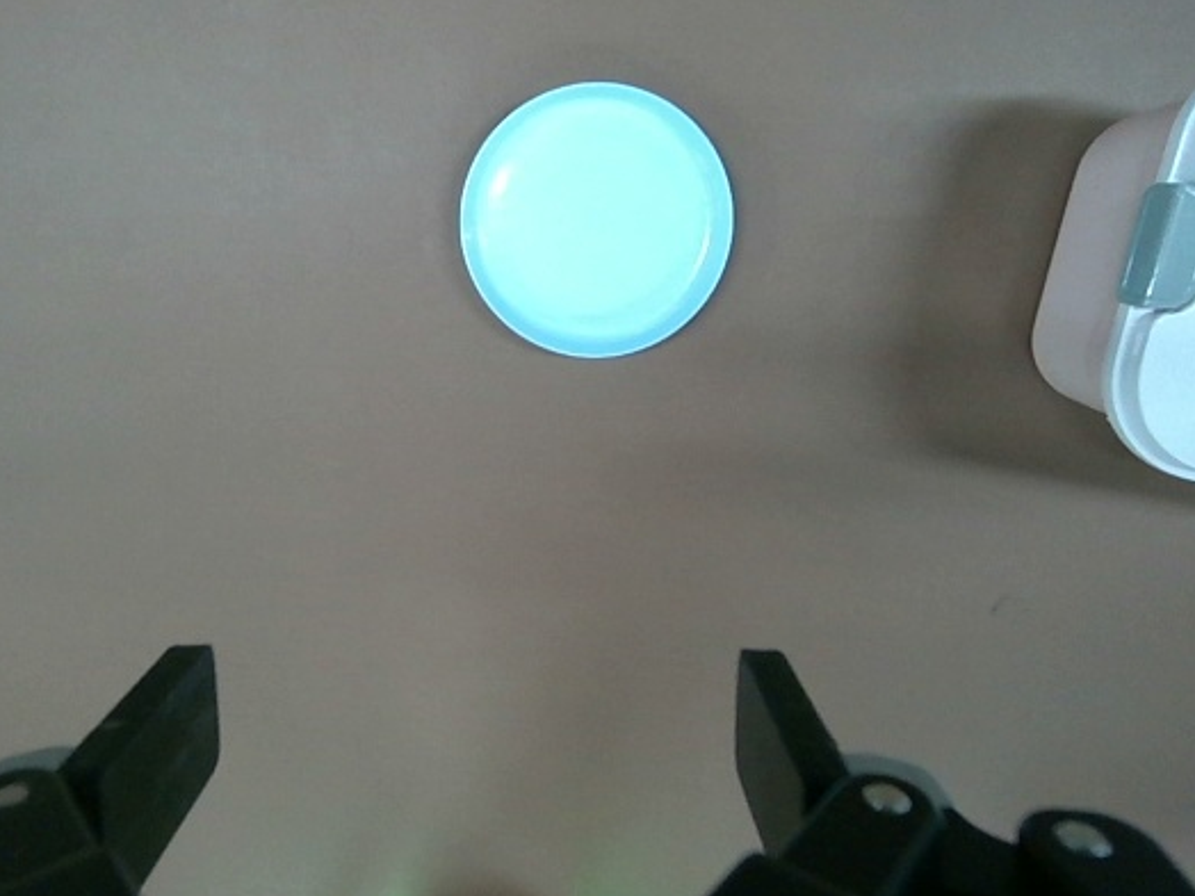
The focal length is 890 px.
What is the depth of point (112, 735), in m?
0.121
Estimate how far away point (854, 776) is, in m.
0.113
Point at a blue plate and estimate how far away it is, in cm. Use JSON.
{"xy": [598, 222], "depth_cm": 61.2}
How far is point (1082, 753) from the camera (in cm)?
67.4
